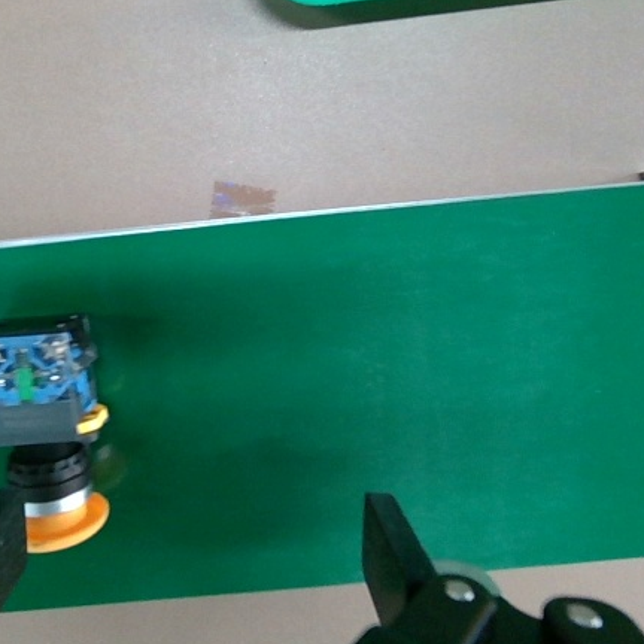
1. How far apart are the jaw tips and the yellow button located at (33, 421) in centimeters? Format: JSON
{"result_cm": 6.6}
